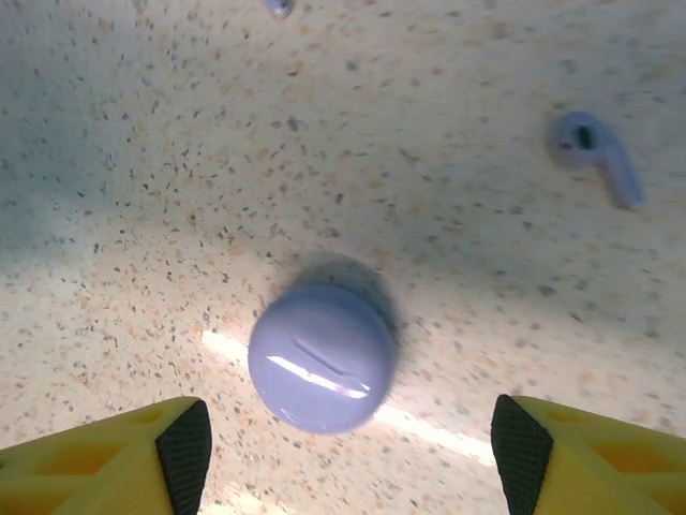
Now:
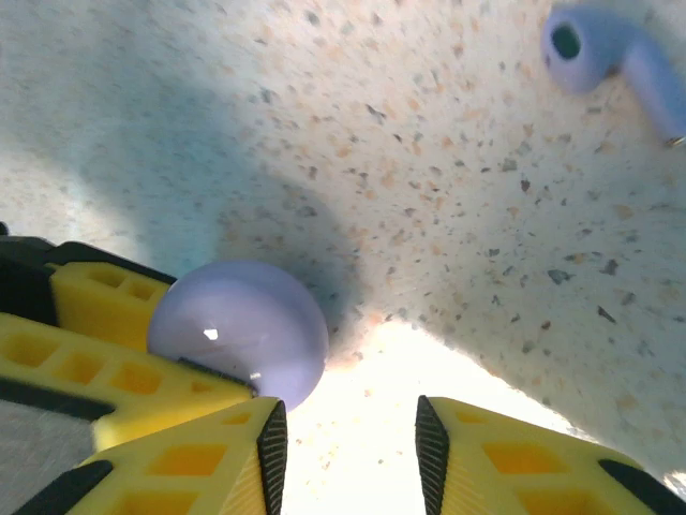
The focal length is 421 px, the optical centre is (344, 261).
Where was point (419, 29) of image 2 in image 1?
[453, 98]
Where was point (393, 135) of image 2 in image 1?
[422, 175]
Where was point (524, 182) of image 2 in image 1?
[526, 224]
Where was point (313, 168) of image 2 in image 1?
[340, 195]
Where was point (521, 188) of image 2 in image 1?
[524, 227]
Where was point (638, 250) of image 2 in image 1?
[598, 274]
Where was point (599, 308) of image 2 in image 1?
[572, 313]
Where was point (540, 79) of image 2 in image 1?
[543, 153]
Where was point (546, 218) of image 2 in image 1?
[540, 250]
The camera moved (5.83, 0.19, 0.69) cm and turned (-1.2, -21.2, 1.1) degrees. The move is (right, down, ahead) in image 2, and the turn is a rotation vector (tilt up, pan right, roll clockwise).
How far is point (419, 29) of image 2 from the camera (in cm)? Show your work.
In image 1: (453, 98)
Lens distortion: small
Corrected for the turn = (453, 98) rotated by (1.2, 21.2, -1.1) degrees = (645, 51)
Disparity in x = 645 - 419 = 226 px
Pixels from centre = 645 - 344 = 301 px
Depth = (focal length * move right - pixels from centre * move ahead) / disparity = (421 * 5.83 - 301 * 0.69) / 226 = (2454.43 - 207.69) / 226 = 2246.74 / 226 = 9.9 cm
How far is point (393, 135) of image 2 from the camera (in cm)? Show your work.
In image 1: (422, 175)
Lens distortion: small
Corrected for the turn = (422, 175) rotated by (1.2, 21.2, -1.1) degrees = (603, 148)
Disparity in x = 603 - 393 = 210 px
Pixels from centre = 603 - 344 = 259 px
Depth = (focal length * move right - pixels from centre * move ahead) / disparity = (421 * 5.83 - 259 * 0.69) / 210 = (2454.43 - 178.71) / 210 = 2275.72 / 210 = 10.8 cm
